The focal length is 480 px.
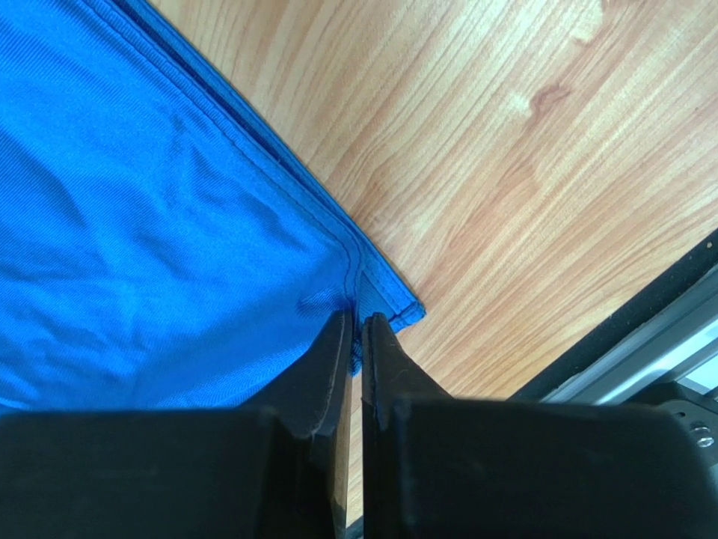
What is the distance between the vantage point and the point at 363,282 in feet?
0.567

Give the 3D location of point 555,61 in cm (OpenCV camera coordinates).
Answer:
(5.3, -5.6, 13.0)

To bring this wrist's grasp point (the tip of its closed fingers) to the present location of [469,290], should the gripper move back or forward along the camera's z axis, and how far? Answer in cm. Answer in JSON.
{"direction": "forward", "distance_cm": 3.1}

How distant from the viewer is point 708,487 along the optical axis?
0.103ft

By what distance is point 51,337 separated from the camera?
190 mm

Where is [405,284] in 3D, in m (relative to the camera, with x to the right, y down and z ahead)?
(0.017, 0.006, 0.177)

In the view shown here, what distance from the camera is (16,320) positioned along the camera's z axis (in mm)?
183

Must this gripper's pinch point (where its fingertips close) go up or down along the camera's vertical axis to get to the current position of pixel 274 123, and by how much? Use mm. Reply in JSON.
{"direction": "up", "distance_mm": 58}

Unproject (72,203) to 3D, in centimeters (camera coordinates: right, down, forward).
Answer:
(-9.1, -2.1, 15.2)

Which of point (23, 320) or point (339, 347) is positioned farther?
point (23, 320)

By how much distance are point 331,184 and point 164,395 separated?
0.123 metres

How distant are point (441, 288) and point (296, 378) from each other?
0.319ft

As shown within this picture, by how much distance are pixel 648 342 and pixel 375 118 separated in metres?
0.167

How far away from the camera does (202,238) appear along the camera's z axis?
0.526 feet

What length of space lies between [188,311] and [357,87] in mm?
105

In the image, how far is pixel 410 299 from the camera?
0.590 ft

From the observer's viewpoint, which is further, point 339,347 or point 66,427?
point 339,347

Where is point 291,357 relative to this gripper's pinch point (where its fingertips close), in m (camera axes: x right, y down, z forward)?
(-0.024, 0.017, 0.038)

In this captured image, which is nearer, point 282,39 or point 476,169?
point 282,39

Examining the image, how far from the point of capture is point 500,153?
0.479 ft

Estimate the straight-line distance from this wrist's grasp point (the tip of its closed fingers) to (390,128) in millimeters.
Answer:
59

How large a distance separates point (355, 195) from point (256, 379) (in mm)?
89

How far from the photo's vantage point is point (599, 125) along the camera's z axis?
14.2 cm

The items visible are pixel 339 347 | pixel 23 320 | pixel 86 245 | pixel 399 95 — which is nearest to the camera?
pixel 339 347

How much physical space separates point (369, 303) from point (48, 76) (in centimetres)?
12.0

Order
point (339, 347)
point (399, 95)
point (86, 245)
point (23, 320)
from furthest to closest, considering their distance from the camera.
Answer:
point (23, 320) > point (86, 245) > point (399, 95) > point (339, 347)

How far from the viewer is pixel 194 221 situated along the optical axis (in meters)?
0.156
